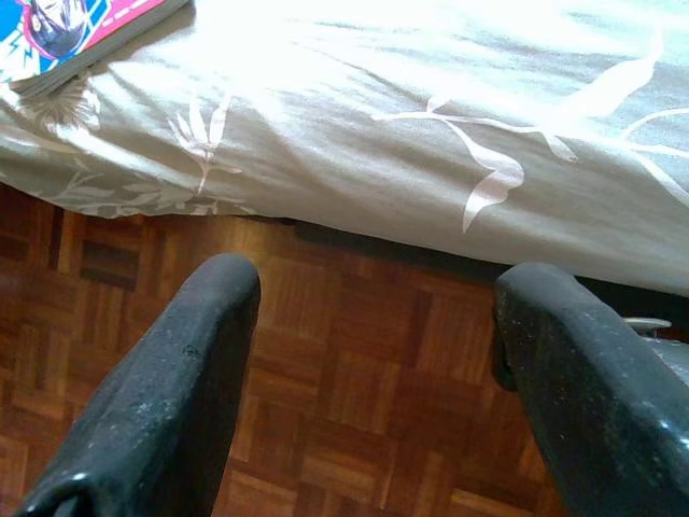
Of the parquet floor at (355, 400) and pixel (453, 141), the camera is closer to pixel (453, 141).
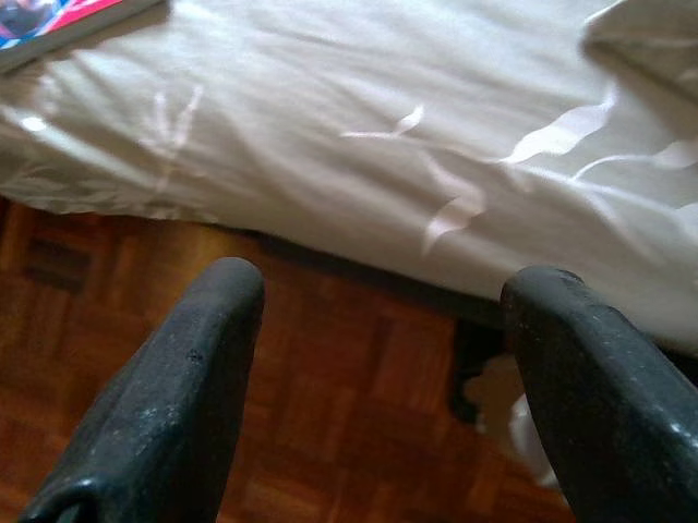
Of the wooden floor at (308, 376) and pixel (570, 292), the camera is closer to pixel (570, 292).
